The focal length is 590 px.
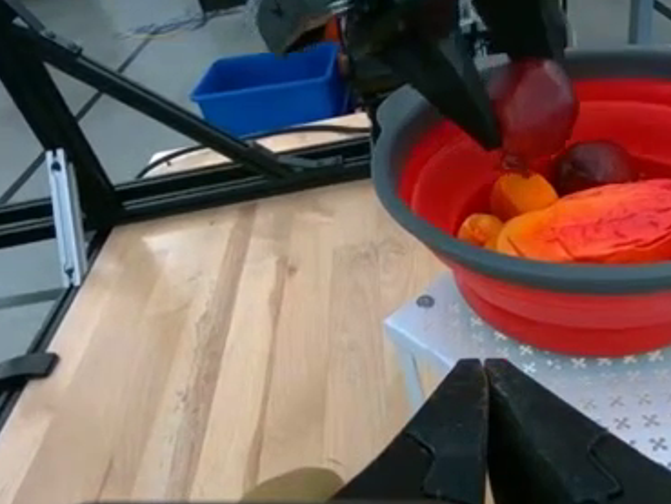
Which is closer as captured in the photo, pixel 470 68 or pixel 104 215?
pixel 470 68

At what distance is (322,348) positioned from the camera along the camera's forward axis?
1.649 ft

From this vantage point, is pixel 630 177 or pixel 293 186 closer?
pixel 630 177

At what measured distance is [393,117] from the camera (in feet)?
1.008

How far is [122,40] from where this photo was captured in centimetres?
482.4

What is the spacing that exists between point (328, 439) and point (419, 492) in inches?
15.11

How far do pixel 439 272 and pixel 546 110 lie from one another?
0.290 metres

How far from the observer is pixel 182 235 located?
714 millimetres

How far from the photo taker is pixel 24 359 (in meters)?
0.585

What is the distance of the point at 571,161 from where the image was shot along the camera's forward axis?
0.992 feet

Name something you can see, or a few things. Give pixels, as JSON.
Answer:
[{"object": "blue bin", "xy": [277, 86]}]

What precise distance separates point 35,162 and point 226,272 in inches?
121.88

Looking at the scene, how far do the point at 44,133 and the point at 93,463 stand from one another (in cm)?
38.6

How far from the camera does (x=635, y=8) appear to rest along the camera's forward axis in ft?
8.185

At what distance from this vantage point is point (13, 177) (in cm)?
323.9

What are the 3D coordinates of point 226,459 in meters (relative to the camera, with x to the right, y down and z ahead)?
(-0.078, 0.151, 0.436)

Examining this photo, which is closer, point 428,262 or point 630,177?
point 630,177

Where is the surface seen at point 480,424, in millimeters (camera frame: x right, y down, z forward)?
(19, 22, 73)
